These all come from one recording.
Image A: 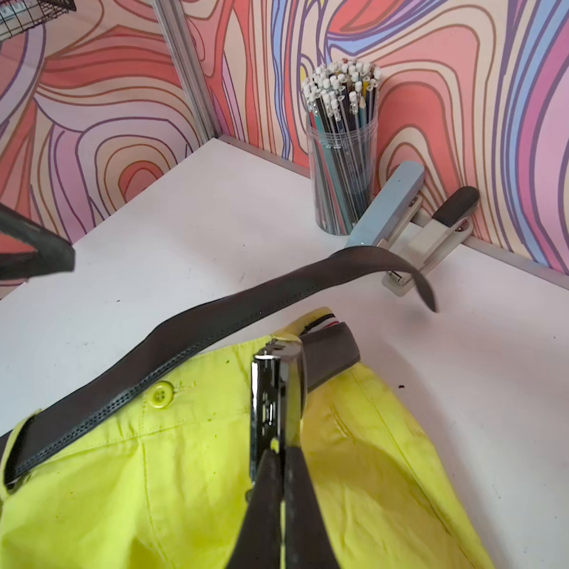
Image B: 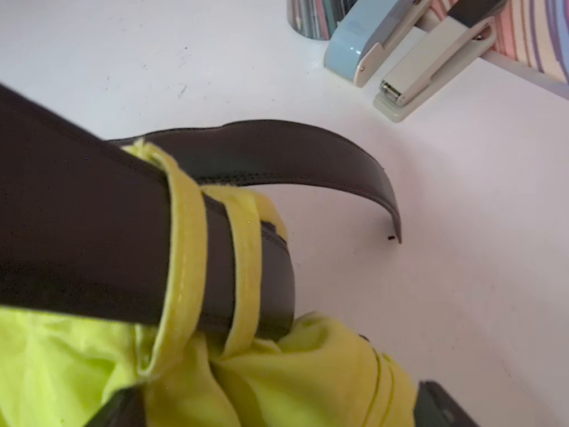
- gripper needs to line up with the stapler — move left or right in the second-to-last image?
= right
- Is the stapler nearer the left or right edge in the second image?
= right
